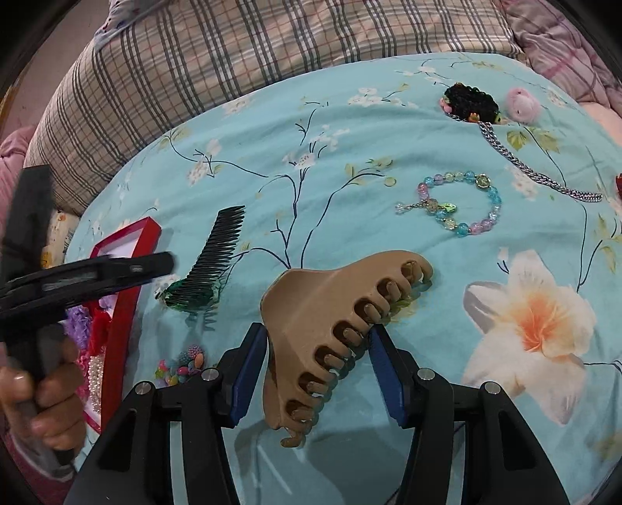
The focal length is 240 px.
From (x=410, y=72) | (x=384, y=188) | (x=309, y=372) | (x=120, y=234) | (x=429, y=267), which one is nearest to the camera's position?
(x=309, y=372)

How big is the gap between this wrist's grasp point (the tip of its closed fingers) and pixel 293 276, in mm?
34

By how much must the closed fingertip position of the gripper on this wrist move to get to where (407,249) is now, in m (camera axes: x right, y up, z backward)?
(0.057, 0.048, -0.015)

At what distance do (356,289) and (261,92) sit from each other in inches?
15.38

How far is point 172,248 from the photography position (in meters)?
0.263

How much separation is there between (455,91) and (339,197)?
19.2 centimetres

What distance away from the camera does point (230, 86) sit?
0.325 metres

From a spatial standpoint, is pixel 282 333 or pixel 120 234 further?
pixel 120 234

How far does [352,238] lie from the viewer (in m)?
0.167

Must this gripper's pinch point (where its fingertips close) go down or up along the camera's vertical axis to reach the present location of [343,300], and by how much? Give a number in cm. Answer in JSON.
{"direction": "up", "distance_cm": 2.1}

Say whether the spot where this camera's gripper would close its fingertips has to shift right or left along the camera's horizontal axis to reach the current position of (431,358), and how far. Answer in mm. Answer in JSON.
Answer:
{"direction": "right", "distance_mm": 58}

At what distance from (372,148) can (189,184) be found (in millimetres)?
256

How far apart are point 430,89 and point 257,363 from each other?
32.6cm

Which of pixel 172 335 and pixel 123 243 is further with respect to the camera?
pixel 123 243

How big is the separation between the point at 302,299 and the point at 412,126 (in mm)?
197

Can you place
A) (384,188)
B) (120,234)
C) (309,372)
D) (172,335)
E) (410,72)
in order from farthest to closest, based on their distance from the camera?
(120,234) → (410,72) → (172,335) → (384,188) → (309,372)

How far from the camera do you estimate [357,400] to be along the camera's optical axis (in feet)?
0.363

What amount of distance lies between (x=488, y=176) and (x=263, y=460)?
0.251m

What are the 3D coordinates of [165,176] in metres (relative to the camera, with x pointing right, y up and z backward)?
(-0.247, 0.150, -0.320)

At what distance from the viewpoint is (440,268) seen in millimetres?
130

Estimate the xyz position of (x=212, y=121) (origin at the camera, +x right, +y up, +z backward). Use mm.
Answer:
(-173, 248, -327)

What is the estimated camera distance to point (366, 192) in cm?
18.0

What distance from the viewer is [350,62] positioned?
12.46 inches

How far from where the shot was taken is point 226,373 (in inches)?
3.02

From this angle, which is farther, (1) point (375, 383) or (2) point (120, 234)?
(2) point (120, 234)

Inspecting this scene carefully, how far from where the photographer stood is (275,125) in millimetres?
268

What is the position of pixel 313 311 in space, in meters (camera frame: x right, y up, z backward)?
(-0.001, -0.021, -0.117)
